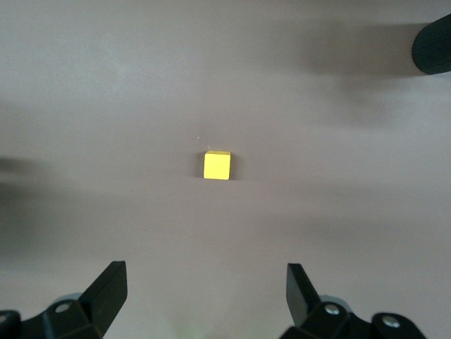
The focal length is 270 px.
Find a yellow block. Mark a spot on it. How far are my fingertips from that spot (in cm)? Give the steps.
Where the fingertips would meet: at (209, 270), depth ~ 16.4 cm
Yellow block: at (216, 165), depth ~ 53.2 cm
Ahead = object depth - fingertip depth = 53.2 - 16.4 = 36.8 cm
Right of the fingertips ~ -1.0 cm
Down from the fingertips ~ -6.9 cm
Total distance = sqrt(ahead**2 + right**2 + down**2) = sqrt(36.8**2 + (-1.0)**2 + (-6.9)**2) = 37.5 cm
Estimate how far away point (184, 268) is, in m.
0.64
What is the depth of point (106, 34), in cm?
53.5
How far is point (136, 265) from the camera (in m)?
0.64
